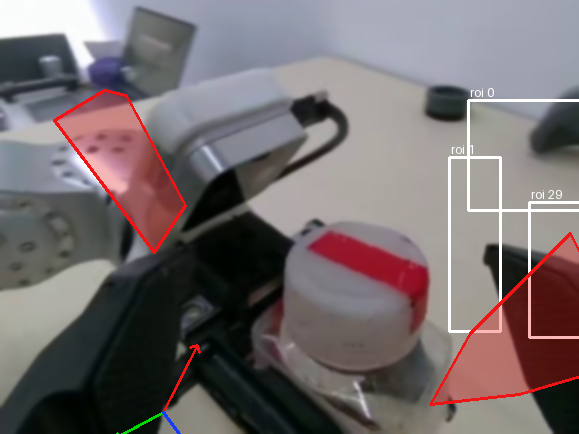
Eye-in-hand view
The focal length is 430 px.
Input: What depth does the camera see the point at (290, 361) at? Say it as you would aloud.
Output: Thirteen centimetres.
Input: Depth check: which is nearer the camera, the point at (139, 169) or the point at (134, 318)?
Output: The point at (134, 318).
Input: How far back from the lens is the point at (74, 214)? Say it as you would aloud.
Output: Twenty centimetres.
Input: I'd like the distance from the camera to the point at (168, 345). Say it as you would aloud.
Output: Eight centimetres.
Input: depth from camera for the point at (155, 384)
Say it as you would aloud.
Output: Eight centimetres.
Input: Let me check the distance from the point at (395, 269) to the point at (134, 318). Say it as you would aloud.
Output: Six centimetres.
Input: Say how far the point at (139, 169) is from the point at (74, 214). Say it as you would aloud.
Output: Eight centimetres.
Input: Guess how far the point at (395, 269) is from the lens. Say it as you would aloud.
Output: Eleven centimetres.
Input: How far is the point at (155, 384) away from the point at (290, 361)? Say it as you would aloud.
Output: Six centimetres.
